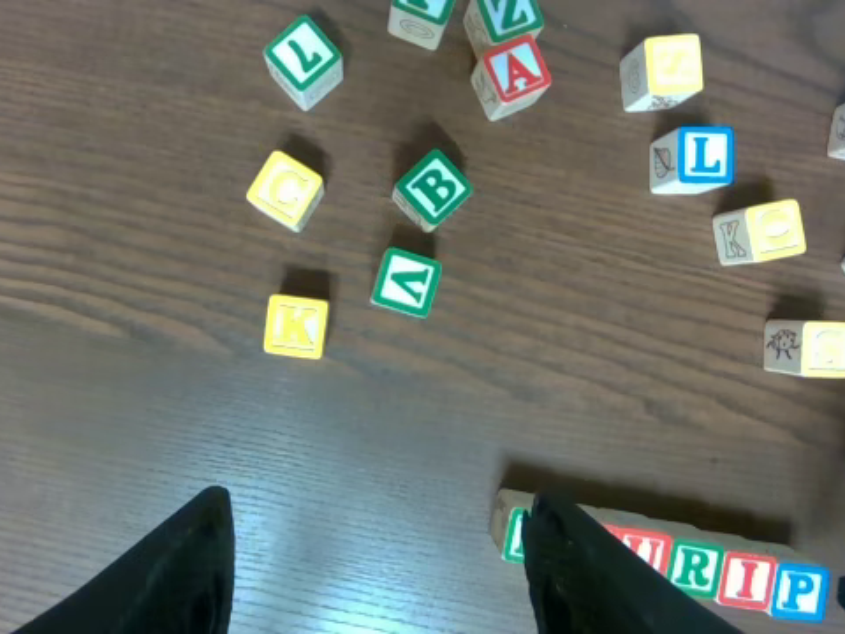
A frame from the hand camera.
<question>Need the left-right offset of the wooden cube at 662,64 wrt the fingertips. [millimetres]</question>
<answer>Right: 152 mm.</answer>
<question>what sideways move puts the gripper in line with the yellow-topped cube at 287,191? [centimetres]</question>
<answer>Left: 4.4 cm.</answer>
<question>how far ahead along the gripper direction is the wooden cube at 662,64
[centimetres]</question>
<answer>25.7 cm.</answer>
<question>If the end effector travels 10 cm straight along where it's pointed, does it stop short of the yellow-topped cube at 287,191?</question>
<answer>Yep.</answer>
